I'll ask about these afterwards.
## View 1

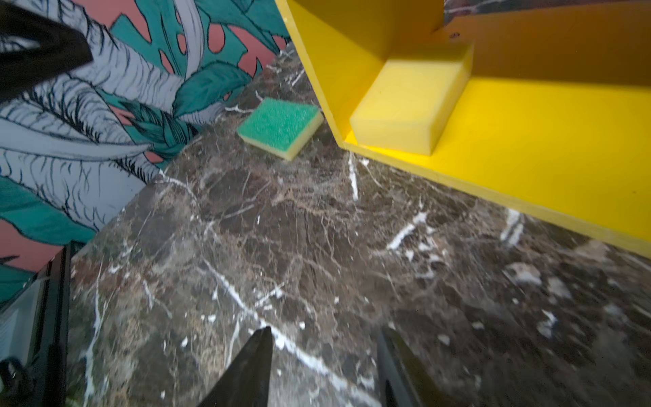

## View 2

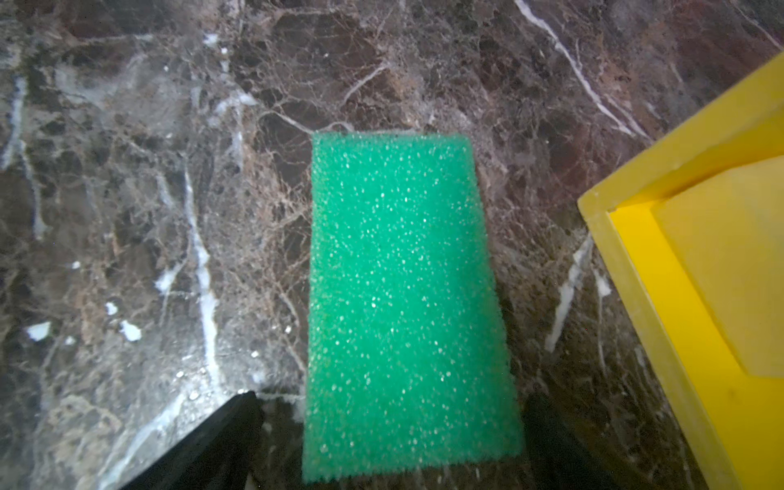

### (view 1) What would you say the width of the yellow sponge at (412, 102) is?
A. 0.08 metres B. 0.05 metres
A

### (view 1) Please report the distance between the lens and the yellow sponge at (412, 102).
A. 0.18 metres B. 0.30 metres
A

